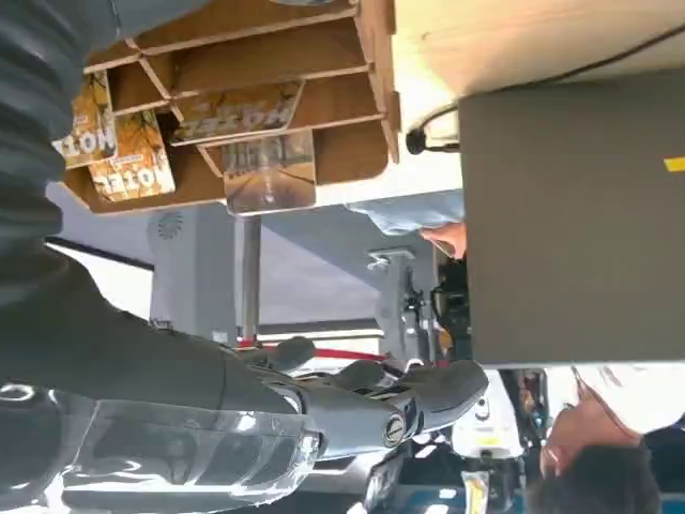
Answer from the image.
camera to the spot at pixel (622, 144) distance pls
(Unit: cm) Number only.
33.2
Estimate depth: the spot at pixel (496, 192). (Unit: cm) Number only.
33.9
Of the spot at pixel (421, 176) and the spot at pixel (572, 69), which has the smaller depth?
spot at pixel (572, 69)
